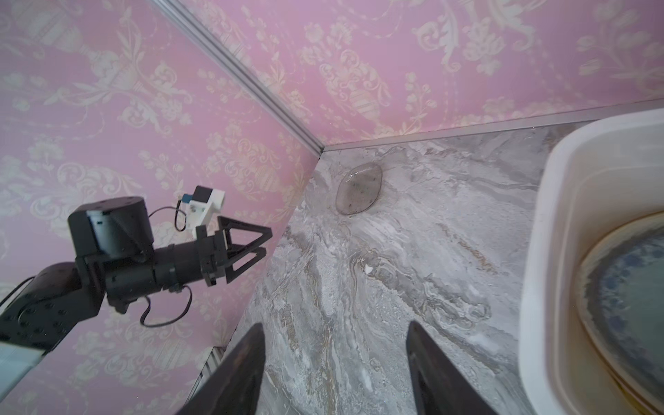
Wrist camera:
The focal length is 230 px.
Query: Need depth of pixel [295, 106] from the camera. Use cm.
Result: Maybe 77 cm.
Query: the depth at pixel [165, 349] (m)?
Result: It's 0.66 m away.
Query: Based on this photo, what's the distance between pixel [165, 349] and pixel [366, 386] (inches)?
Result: It comes to 24 in.
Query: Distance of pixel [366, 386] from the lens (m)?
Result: The camera is 0.39 m from pixel [366, 386].
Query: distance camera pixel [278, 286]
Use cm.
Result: Close to 66 cm.
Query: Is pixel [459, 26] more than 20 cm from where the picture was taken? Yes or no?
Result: Yes.
